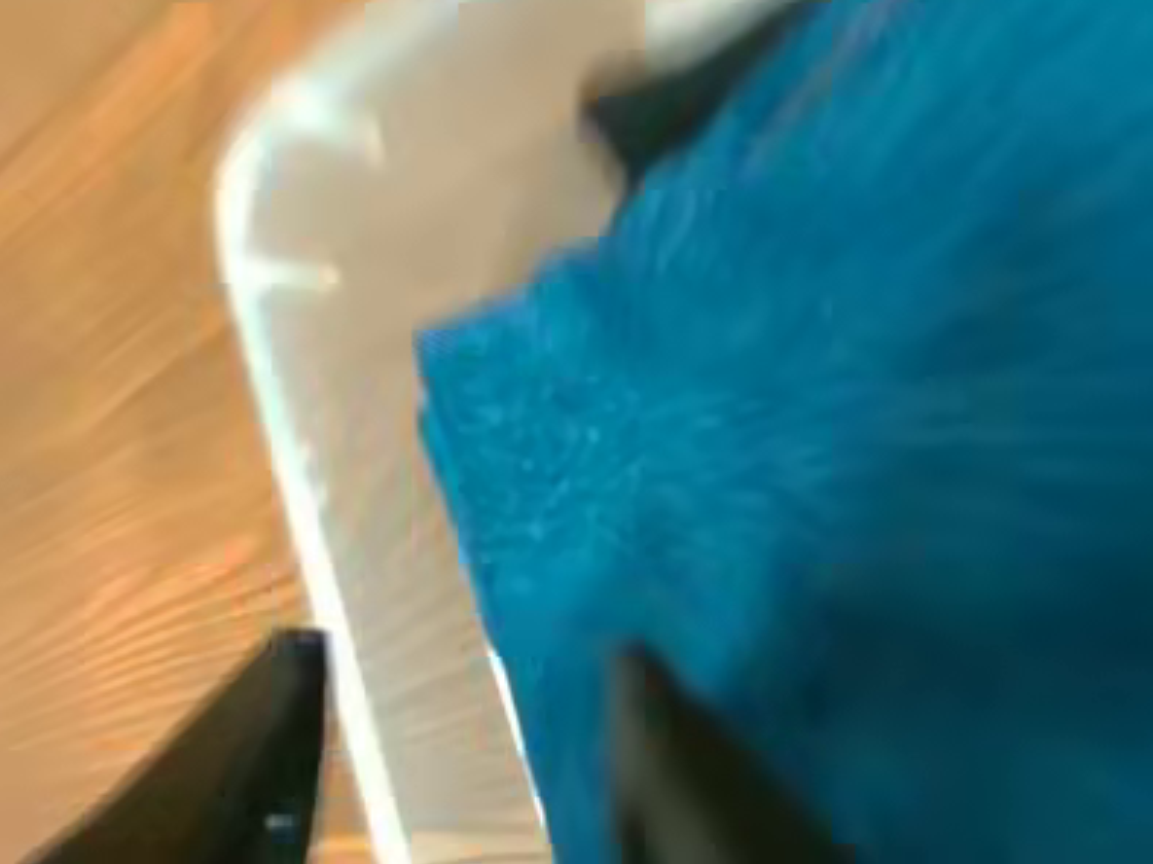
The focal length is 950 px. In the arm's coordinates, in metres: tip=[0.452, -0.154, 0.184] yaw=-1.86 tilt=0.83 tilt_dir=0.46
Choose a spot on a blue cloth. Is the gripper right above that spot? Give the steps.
Blue cloth: pixel (926, 401)
Going straight down, the gripper lands at: (673, 612)
Offset right in the image: about 0.036 m
Offset up in the image: about 0.030 m
Image right, in the arm's axes = (cos(yaw), sin(yaw)) = (cos(-1.86), sin(-1.86)) = (-0.285, -0.958)
Image up, in the arm's axes = (-sin(yaw), cos(yaw)) = (0.958, -0.285)
Move = offset right * image right + offset up * image up = 0.036 * (-0.285, -0.958) + 0.030 * (0.958, -0.285) = (0.018, -0.043) m
New position = tip + move = (0.452, -0.154) + (0.018, -0.043) = (0.470, -0.197) m
Distance to move = sqrt(0.018^2 + (-0.043)^2) = 0.047 m
Lined up (within 0.02 m)? 0.047 >= 0.02, so no
